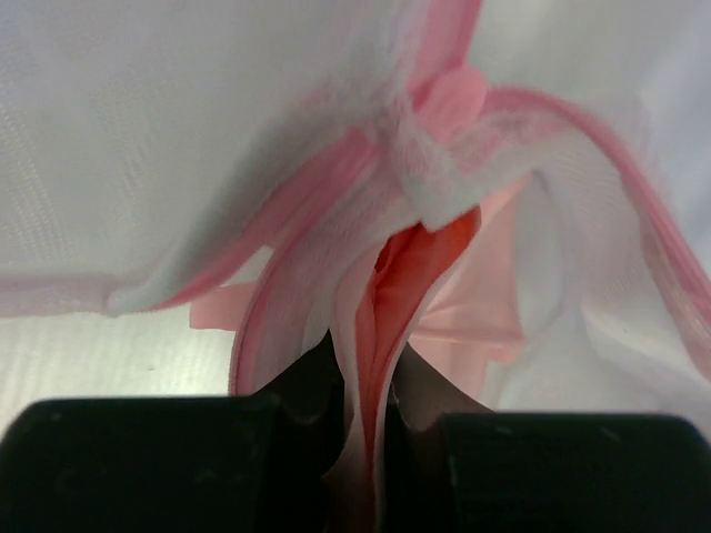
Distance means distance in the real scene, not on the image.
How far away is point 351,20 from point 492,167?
8.0cm

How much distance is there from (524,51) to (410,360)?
114mm

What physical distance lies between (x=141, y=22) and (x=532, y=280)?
206 mm

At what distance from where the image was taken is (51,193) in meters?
0.107

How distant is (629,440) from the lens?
32mm

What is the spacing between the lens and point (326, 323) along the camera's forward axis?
0.400 feet

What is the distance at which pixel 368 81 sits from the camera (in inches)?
5.02

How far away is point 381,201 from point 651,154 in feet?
0.550

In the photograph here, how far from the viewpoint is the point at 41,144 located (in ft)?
0.327

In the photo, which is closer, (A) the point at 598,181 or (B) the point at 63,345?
(B) the point at 63,345

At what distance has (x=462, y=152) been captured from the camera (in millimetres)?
157

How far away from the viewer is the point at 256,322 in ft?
0.491

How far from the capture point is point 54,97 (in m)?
0.096

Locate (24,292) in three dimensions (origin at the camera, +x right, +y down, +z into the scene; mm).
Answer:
(-92, 7, 118)

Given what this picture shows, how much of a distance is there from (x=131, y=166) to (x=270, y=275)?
0.055 meters

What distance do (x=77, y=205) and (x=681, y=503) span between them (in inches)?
5.10

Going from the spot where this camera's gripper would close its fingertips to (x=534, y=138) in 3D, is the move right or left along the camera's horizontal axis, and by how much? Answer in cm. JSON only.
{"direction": "right", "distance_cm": 6.9}

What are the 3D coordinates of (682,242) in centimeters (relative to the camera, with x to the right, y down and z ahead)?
(21.3, -1.6, 28.4)

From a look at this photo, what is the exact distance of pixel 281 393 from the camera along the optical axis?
0.079 metres

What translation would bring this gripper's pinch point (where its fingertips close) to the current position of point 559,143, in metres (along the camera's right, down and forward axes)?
(0.083, -0.072, 0.034)

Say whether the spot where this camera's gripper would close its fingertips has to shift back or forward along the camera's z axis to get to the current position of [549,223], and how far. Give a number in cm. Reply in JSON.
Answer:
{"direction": "forward", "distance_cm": 6.3}

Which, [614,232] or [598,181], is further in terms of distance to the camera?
[614,232]

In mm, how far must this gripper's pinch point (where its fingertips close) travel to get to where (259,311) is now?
36

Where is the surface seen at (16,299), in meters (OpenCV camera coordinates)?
(-0.095, 0.009, 0.118)

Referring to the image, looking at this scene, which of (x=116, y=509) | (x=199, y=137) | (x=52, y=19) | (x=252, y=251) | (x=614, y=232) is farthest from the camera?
(x=614, y=232)

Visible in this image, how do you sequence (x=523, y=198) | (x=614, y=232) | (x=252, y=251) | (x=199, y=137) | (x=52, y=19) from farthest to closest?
1. (x=614, y=232)
2. (x=523, y=198)
3. (x=252, y=251)
4. (x=199, y=137)
5. (x=52, y=19)

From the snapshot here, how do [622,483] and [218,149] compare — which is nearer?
[622,483]
